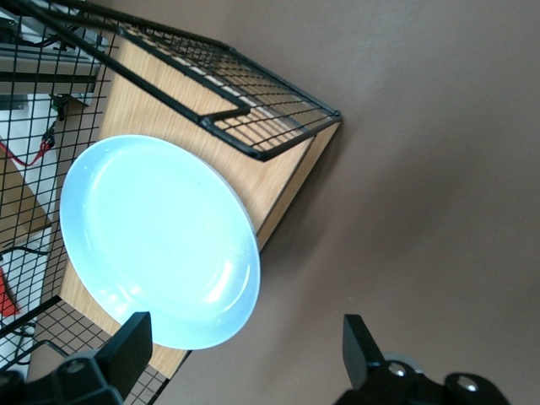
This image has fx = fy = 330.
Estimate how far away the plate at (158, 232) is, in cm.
26.8
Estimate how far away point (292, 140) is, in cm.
17.1
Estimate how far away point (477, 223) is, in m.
0.34
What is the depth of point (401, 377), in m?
0.10
